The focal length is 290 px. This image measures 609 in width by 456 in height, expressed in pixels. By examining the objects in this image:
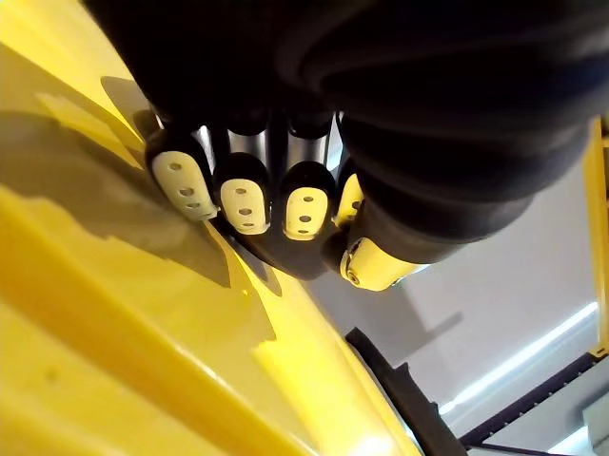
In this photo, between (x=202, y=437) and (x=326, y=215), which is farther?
(x=326, y=215)

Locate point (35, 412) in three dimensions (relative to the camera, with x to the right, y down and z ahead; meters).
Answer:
(-0.032, 0.021, 0.033)

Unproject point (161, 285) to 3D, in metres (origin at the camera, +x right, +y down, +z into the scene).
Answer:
(-0.033, 0.011, 0.064)

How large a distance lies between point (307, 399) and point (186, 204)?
0.087m

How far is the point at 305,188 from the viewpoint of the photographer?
0.098 m

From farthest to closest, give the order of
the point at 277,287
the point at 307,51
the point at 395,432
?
the point at 395,432 > the point at 277,287 > the point at 307,51

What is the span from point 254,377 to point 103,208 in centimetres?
6.4

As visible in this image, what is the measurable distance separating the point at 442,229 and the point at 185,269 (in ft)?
0.223

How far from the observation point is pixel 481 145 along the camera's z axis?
0.051 meters

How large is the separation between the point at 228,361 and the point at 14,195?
63 mm

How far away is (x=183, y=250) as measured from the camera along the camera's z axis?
0.087 metres

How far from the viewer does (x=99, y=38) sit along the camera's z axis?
0.537ft

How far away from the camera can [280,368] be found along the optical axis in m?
0.104

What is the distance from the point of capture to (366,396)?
0.620 feet

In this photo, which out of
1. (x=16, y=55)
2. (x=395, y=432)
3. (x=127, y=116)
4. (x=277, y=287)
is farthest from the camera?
(x=395, y=432)

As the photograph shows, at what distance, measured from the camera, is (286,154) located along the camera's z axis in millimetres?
108

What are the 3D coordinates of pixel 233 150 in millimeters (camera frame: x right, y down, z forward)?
(-29, -33, 107)

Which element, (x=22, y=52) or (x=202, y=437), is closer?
(x=202, y=437)

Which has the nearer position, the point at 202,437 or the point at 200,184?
the point at 202,437

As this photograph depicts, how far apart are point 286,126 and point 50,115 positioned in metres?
0.067

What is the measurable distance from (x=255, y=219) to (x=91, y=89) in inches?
3.16

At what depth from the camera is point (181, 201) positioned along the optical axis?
4.13 inches

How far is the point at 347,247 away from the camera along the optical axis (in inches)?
4.33
